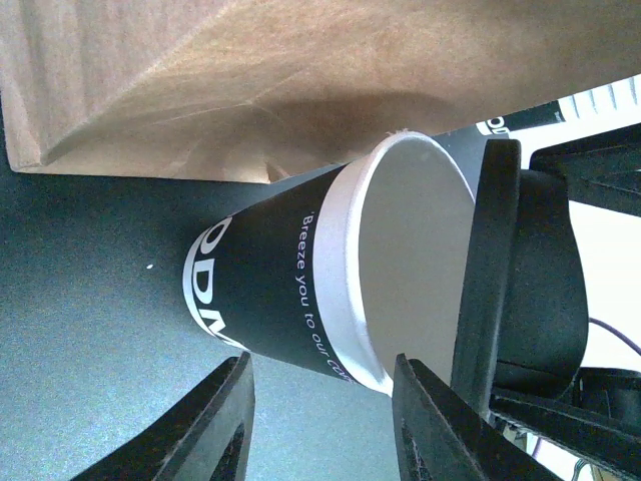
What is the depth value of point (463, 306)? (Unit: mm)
87 millimeters
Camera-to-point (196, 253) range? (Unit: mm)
169 millimeters
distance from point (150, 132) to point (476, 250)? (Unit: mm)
121 millimeters
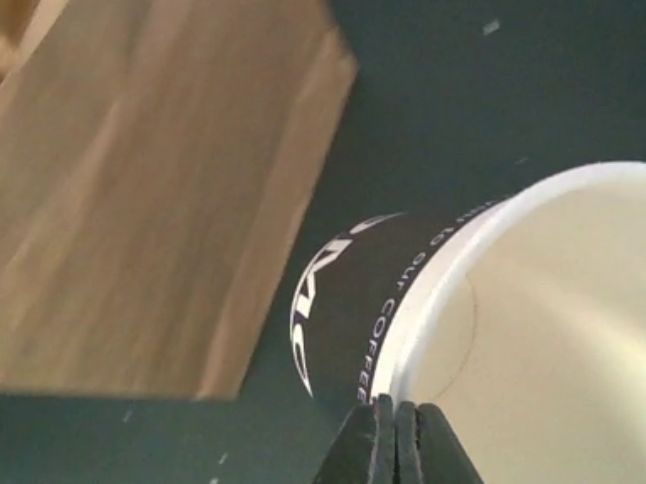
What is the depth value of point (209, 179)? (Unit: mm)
339 millimeters
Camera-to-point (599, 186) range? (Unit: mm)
108 millimeters
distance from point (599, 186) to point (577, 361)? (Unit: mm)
71 millimeters
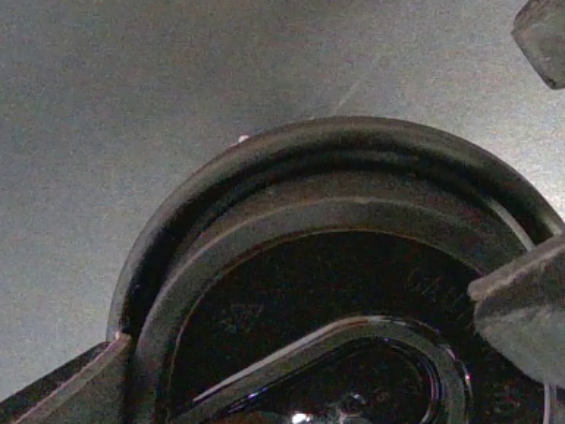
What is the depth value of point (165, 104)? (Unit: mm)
213 millimeters
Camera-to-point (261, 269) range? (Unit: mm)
88 millimeters
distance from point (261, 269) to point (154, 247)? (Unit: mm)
21 millimeters
